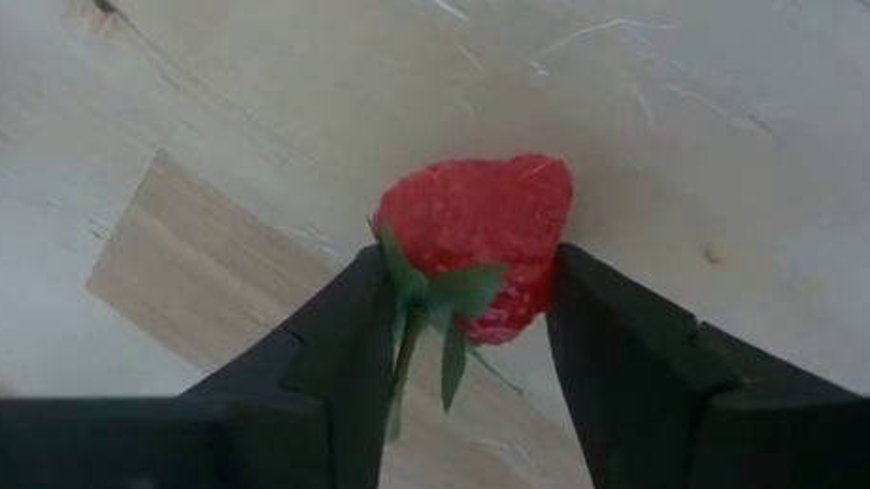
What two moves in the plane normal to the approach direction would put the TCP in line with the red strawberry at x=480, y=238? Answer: Translate 0.0 centimeters to the right and 1.1 centimeters up.
